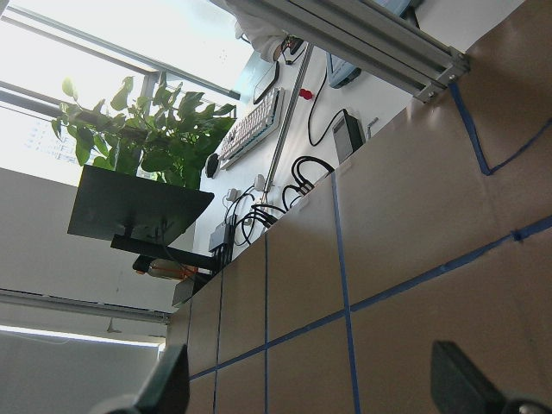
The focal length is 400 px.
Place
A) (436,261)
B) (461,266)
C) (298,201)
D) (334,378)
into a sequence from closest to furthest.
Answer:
(461,266) < (436,261) < (334,378) < (298,201)

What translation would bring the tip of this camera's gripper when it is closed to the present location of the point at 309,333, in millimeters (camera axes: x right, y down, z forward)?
(37, 139, 463)

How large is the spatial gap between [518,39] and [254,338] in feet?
2.092

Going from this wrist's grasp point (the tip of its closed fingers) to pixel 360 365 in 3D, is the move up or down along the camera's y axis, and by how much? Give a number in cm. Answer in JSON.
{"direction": "down", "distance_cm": 14.2}

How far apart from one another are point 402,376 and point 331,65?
66.4cm

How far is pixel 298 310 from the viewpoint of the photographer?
2.179ft

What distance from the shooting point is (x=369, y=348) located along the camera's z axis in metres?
0.499

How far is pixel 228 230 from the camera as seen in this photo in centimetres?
123.1

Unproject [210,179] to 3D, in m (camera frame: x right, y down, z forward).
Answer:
(-0.276, -0.111, 1.635)

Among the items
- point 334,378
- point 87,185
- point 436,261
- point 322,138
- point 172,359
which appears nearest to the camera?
point 172,359

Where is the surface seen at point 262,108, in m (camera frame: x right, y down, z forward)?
(-0.046, -0.301, 1.223)

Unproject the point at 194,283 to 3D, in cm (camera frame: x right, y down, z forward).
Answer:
(-25.8, 23.6, 124.3)

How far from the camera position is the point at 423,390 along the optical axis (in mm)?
416

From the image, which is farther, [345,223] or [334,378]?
[345,223]

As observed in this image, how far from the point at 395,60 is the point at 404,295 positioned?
26.9 centimetres

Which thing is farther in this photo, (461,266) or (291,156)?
(291,156)

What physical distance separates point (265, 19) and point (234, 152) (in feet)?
3.159

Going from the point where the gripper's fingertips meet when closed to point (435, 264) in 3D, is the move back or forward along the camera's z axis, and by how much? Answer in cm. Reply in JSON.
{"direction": "forward", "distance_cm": 28.4}

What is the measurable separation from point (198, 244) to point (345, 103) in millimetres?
897

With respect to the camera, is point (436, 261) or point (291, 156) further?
point (291, 156)

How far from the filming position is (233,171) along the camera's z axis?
1.389m

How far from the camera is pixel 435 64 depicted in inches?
18.09

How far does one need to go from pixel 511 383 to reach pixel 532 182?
179 millimetres

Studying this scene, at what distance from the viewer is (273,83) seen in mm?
1254

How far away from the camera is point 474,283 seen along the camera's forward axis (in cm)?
39.4

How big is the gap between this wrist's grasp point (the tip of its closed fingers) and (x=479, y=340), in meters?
0.287

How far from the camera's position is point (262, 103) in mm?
1238
